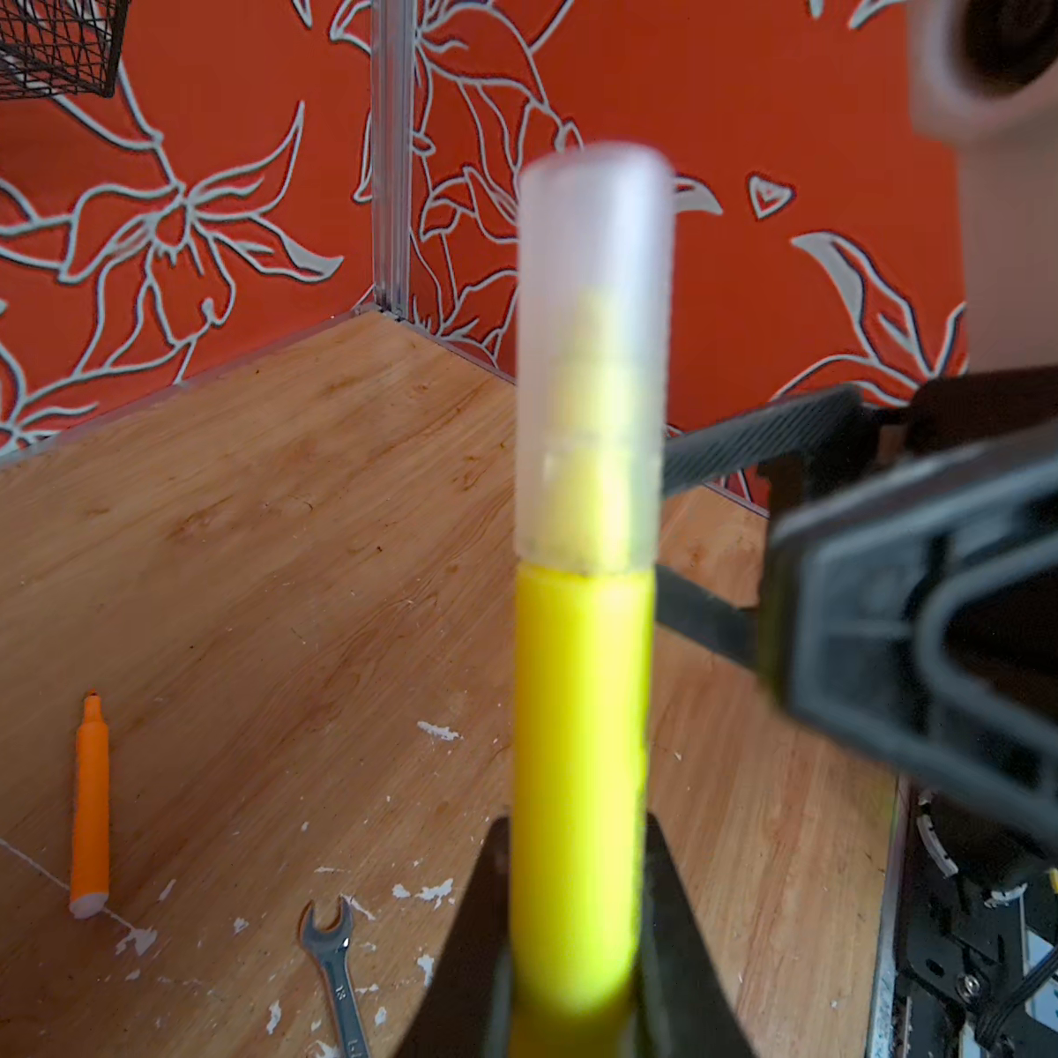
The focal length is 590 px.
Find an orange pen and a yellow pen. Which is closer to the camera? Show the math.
Orange pen: pixel (91, 831), depth ≈ 31.1 cm
Yellow pen: pixel (596, 214), depth ≈ 5.1 cm
Compare the depths: 5.1 < 31.1
Closer: yellow pen
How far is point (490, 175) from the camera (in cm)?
68.3
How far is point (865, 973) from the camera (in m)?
0.347
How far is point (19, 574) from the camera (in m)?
0.417
